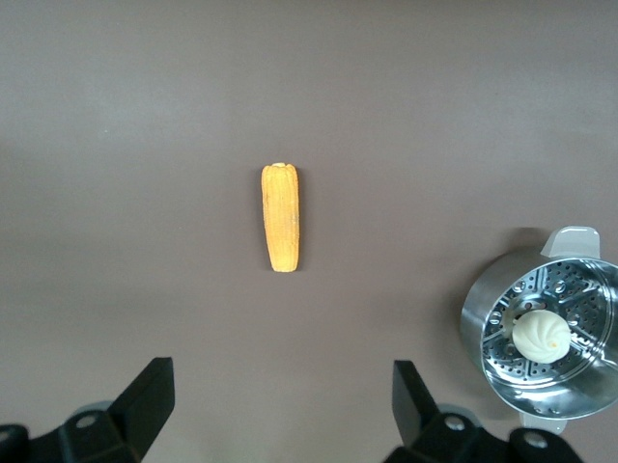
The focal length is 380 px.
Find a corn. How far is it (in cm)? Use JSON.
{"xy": [282, 230], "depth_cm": 52.6}
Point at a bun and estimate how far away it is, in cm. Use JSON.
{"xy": [541, 335], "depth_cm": 54.0}
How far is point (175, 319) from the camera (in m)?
0.59
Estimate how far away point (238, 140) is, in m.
0.54
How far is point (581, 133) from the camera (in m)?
0.53
